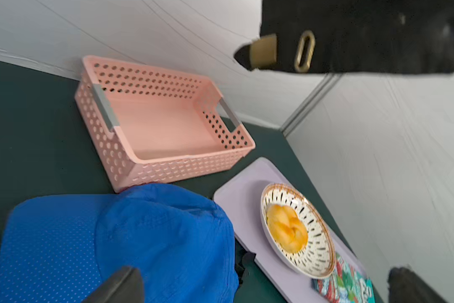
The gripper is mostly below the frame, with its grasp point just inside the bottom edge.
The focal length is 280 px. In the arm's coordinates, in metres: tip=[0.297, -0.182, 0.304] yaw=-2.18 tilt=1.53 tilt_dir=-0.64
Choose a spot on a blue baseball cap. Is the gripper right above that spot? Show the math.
Blue baseball cap: pixel (158, 229)
Spot straight below the gripper: below the picture
Error right in the picture ≈ 0.006 m
Error up in the picture ≈ 0.175 m
Picture right, in the arm's axes = (cos(yaw), sin(yaw)) = (cos(-2.18), sin(-2.18)) = (-0.572, -0.820)
Picture up, in the arm's axes = (-sin(yaw), cos(yaw)) = (0.820, -0.572)
Move = error right * picture right + error up * picture up = 0.006 * (-0.572, -0.820) + 0.175 * (0.820, -0.572) = (0.140, -0.105) m
New position = tip + move = (0.297, -0.182) + (0.140, -0.105) = (0.437, -0.287) m
Distance to move = sqrt(0.140^2 + (-0.105)^2) = 0.175 m
Lined up (within 0.02 m)? 0.175 >= 0.02, so no
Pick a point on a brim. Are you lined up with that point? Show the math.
Brim: pixel (48, 274)
Spot straight below the gripper: below the picture
Error right in the picture ≈ -0.067 m
Error up in the picture ≈ 0.114 m
Picture right, in the arm's axes = (cos(yaw), sin(yaw)) = (cos(-2.18), sin(-2.18)) = (-0.572, -0.820)
Picture up, in the arm's axes = (-sin(yaw), cos(yaw)) = (0.820, -0.572)
Move = error right * picture right + error up * picture up = -0.067 * (-0.572, -0.820) + 0.114 * (0.820, -0.572) = (0.132, -0.010) m
New position = tip + move = (0.297, -0.182) + (0.132, -0.010) = (0.429, -0.192) m
Distance to move = sqrt(0.132^2 + (-0.010)^2) = 0.132 m
Lined up (within 0.02 m)? 0.132 >= 0.02, so no
